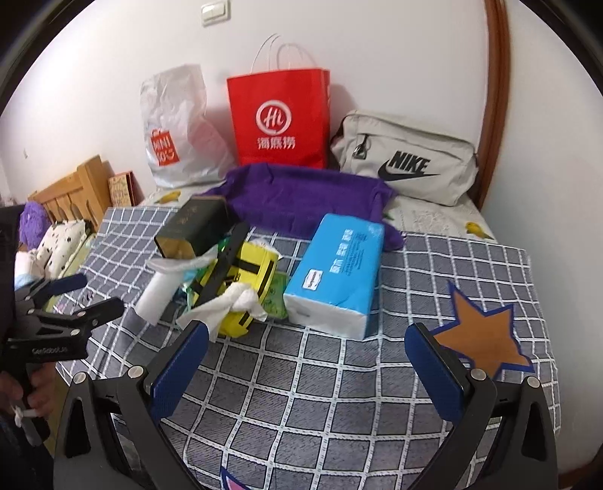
[request] how far is it the spot at (x=401, y=187) to the spot at (x=109, y=286)
A: 159.0 inches
B: 45.8 inches
C: 85.4 inches
D: 24.6 inches
[reply] D: 24.6 inches
[request] how far is it the spot at (x=268, y=173) to the spot at (x=287, y=359)
A: 10.4 inches
B: 17.6 inches
C: 6.1 inches
[reply] B: 17.6 inches
[request] how far is it the spot at (x=285, y=225) to the spot at (x=114, y=221)
A: 6.7 inches
B: 18.5 inches
C: 30.7 inches
D: 11.1 inches
[reply] B: 18.5 inches
[request] If I'm looking through this camera, how far away is the spot at (x=401, y=187)?
A: 18.6 inches
B: 10.6 inches
[reply] A: 18.6 inches
[request] How far is the spot at (x=109, y=286) from me, looking through this camera?
A: 24.0 inches
B: 11.7 inches
C: 5.7 inches
[reply] B: 11.7 inches
[request] which one is more distant the spot at (x=268, y=173) or the spot at (x=209, y=383)
A: the spot at (x=209, y=383)
B: the spot at (x=268, y=173)
[reply] B: the spot at (x=268, y=173)
[request] How far does the camera sit from the spot at (x=114, y=221)?
A: 8.3 inches
B: 17.4 inches
[reply] B: 17.4 inches
